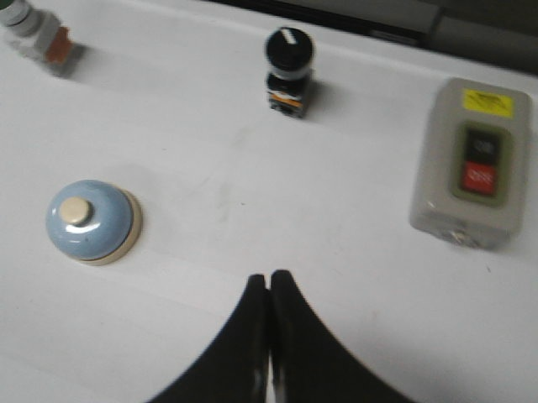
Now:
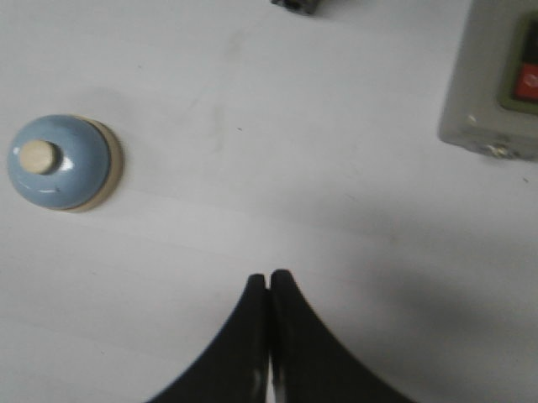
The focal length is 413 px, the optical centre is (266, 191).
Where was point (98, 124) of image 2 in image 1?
[125, 191]
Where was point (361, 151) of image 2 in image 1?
[345, 230]
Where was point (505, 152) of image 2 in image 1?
[464, 238]
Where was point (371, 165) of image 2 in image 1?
[353, 243]
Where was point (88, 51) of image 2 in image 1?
[127, 135]
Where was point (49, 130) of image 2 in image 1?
[86, 190]
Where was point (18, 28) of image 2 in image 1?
[74, 113]
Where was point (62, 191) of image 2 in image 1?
[89, 243]
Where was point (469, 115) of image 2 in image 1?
[429, 202]
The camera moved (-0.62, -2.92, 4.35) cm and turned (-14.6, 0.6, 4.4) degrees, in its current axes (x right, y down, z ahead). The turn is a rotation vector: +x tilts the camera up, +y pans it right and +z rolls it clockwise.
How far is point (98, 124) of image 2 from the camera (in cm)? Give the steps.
Match in image 1: (125, 191)
Lens distortion: small
With the camera's turn undone = (125, 191) rotated by (14.6, -0.6, -4.4) degrees = (112, 95)
Parallax in y = 95 − 124 = -29 px
Pixels from centre = 95 − 191 = -96 px
Depth = (focal length × move down − pixels from centre × move ahead) ÷ parallax = (413 × (-2.92) − (-96) × 4.35) ÷ (-29) = (-1205.96 − (-417.6)) ÷ (-29) = -788.36 ÷ (-29) = 27.2 cm
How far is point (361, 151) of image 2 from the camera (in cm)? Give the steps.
Match in image 1: (345, 230)
Lens distortion: small
With the camera's turn undone = (345, 230) rotated by (14.6, -0.6, -4.4) degrees = (340, 118)
Parallax in y = 118 − 151 = -33 px
Pixels from centre = 118 − 191 = -73 px
Depth = (focal length × move down − pixels from centre × move ahead) ÷ parallax = (413 × (-2.92) − (-73) × 4.35) ÷ (-33) = (-1205.96 − (-317.55)) ÷ (-33) = -888.41 ÷ (-33) = 26.9 cm
